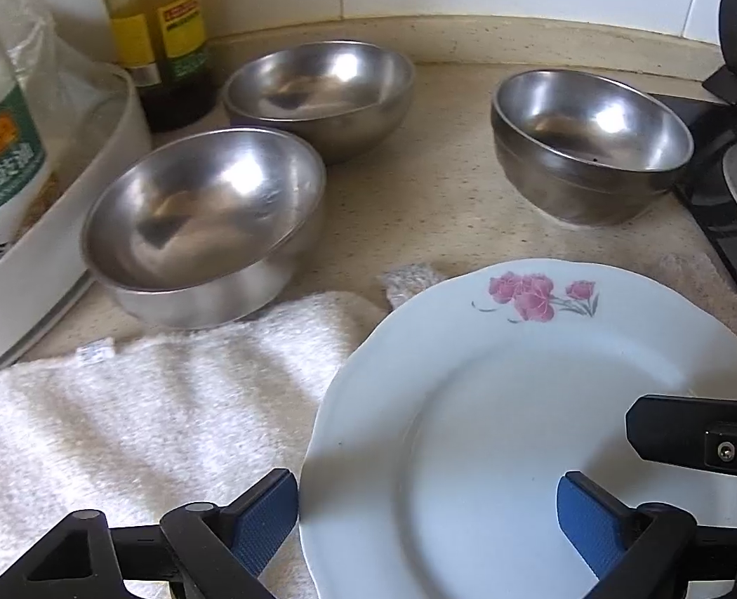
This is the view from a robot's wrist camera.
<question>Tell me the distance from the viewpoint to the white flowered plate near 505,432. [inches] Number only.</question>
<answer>6.2</answer>
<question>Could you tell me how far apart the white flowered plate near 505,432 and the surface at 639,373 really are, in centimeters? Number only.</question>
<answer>5.3</answer>
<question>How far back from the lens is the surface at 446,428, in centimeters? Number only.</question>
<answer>15.8</answer>
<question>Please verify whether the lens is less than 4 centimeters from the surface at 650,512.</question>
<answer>no</answer>
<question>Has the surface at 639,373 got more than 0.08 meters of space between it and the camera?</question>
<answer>yes</answer>
